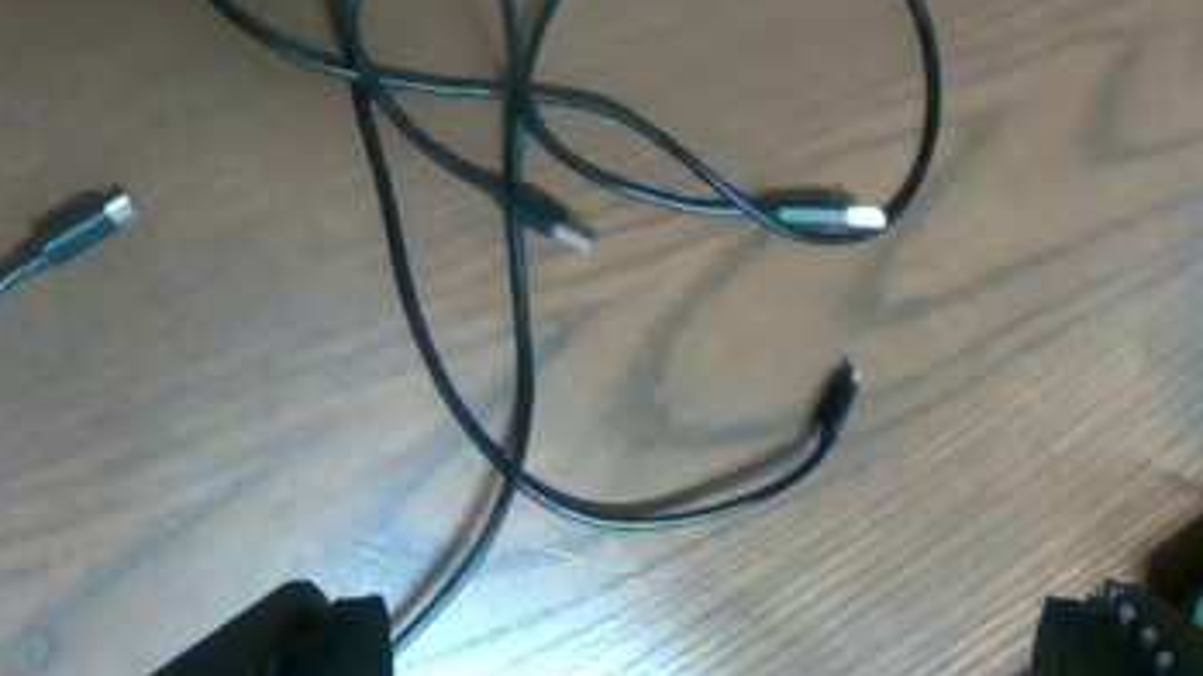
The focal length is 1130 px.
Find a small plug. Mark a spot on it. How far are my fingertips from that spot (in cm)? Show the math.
Where the fingertips would meet: pixel (707, 649), depth: about 9.5 cm
Small plug: pixel (94, 215), depth: about 32.8 cm
Forward = object depth - fingertip depth = 32.8 - 9.5 = 23.3 cm
Right of the fingertips: about -18.3 cm
Down from the fingertips: about -4.5 cm
Total distance = sqrt(forward^2 + right^2 + down^2) = sqrt(23.3^2 + (-18.3)^2 + (-4.5)^2) = 30.0 cm
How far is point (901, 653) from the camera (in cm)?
41.3
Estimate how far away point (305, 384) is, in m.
0.348
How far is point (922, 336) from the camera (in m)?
0.434
